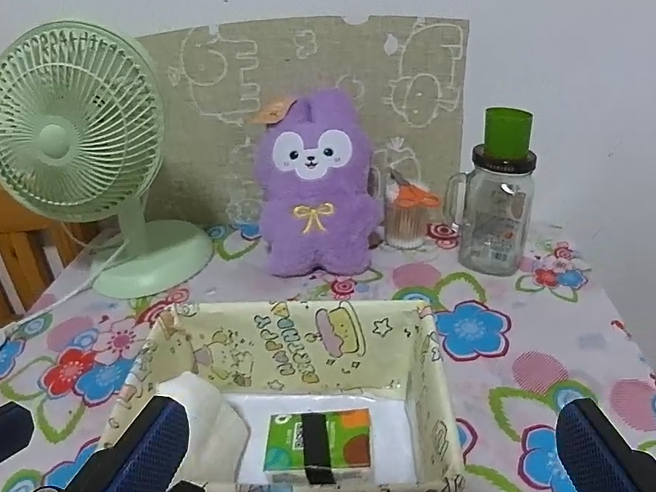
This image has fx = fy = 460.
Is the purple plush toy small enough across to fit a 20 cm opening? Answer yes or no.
yes
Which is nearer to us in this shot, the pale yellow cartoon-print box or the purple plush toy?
pale yellow cartoon-print box
